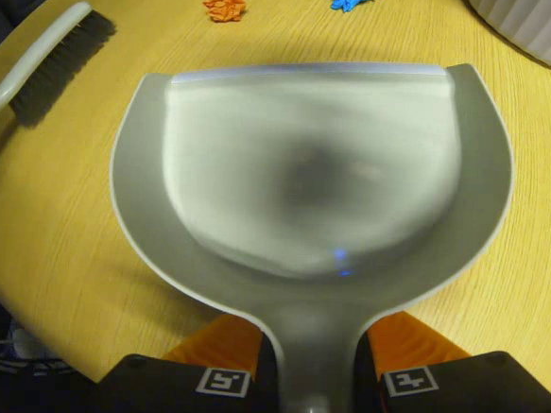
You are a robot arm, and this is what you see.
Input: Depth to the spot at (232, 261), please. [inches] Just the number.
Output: 6.3
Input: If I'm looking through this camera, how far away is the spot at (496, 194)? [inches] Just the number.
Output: 4.5
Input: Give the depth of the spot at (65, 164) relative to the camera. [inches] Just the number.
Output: 8.3
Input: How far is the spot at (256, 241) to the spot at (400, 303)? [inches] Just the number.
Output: 3.2
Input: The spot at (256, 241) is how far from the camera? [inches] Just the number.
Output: 6.4
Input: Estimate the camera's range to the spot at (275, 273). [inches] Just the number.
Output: 6.1
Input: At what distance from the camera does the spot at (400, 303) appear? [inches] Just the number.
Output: 4.4
